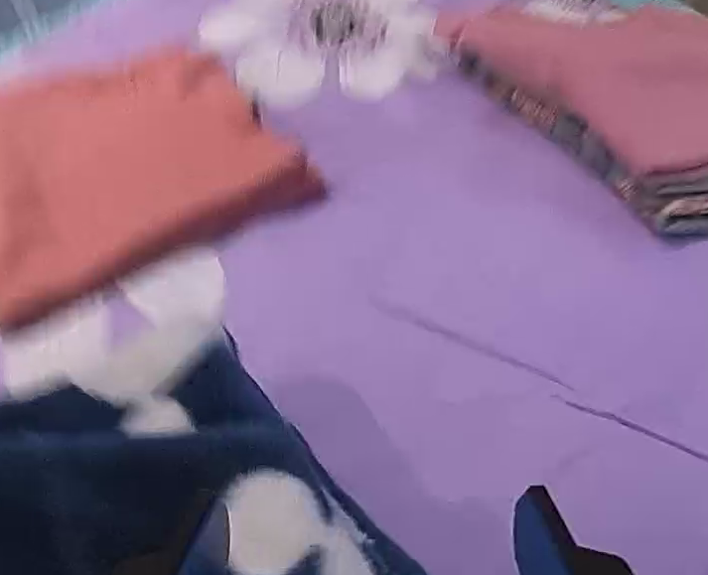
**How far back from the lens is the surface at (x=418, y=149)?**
Approx. 0.388 m

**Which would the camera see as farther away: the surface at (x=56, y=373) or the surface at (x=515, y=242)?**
The surface at (x=515, y=242)

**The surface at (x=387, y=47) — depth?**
Approx. 0.533 m

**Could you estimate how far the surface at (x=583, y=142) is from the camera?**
Approx. 0.351 m

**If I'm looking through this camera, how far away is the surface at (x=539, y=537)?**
Approx. 0.096 m

